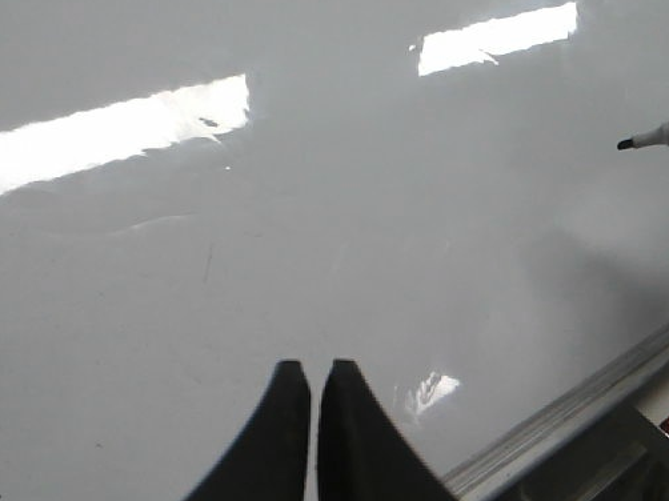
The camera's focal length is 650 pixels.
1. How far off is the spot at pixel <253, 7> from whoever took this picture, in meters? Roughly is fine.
0.31m
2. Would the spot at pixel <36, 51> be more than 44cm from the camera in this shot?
no
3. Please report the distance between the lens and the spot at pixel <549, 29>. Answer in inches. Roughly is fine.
17in
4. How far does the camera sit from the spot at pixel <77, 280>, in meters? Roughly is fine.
0.23m
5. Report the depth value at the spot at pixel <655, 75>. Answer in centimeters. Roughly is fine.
49cm
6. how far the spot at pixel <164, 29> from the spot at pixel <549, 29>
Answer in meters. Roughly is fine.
0.27m
